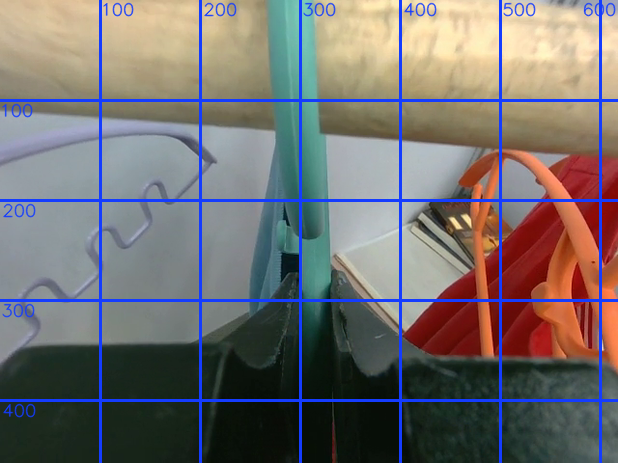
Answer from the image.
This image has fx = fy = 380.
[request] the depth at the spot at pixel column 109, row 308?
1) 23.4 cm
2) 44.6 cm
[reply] 2
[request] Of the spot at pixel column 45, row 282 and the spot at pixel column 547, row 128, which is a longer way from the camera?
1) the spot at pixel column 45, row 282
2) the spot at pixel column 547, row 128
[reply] 1
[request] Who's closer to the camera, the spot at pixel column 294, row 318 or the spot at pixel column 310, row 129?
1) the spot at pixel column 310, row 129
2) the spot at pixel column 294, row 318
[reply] 1
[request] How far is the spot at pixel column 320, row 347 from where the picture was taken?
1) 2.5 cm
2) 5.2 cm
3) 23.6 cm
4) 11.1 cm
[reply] 4
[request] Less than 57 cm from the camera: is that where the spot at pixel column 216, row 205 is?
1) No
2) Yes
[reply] 2
